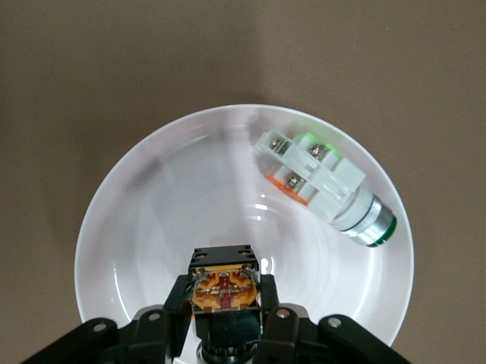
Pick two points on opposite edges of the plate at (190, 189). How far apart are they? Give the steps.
Actual size ≈ 17.3 cm
Edges: (88, 208), (410, 230)
Size in pixels = √((410 − 88)² + (230 − 208)²) = 323 px
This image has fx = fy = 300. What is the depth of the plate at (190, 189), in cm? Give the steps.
Depth = focal length × actual size / size in pixels = 300 × 17.3 / 323 = 16.1 cm
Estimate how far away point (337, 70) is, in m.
0.17
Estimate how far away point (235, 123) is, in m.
0.15
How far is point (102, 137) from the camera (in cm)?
16.3
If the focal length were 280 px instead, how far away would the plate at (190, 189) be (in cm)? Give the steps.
Depth = focal length × actual size / size in pixels = 280 × 17.3 / 323 = 15.0 cm
